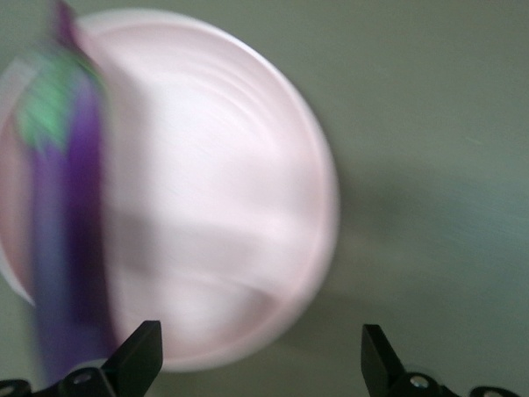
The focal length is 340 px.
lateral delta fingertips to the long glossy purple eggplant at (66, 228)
left by 3.6 inches
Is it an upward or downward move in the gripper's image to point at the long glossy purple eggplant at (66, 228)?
up
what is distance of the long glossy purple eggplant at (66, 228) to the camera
6.2 inches
